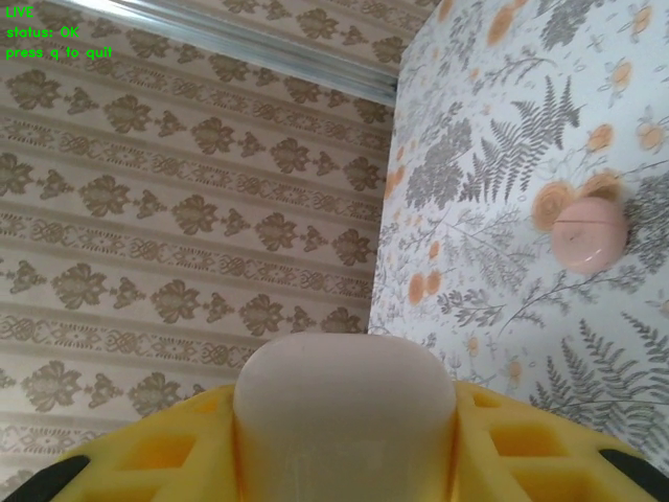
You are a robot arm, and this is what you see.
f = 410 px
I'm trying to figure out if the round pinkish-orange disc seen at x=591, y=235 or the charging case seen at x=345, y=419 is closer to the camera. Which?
The charging case.
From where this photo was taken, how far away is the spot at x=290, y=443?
7.3 cm.
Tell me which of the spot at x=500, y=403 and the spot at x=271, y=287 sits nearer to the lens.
The spot at x=500, y=403.
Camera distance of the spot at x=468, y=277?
40.1 cm.
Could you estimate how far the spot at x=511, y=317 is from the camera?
33.2 cm.
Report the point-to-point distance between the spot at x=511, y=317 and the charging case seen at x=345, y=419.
29.7 cm.
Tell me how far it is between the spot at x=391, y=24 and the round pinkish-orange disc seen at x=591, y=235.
55.5 cm.
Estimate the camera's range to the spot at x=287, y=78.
75.6 cm.
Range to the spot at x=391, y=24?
66.5 cm.
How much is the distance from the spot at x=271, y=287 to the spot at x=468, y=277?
36.8 cm.
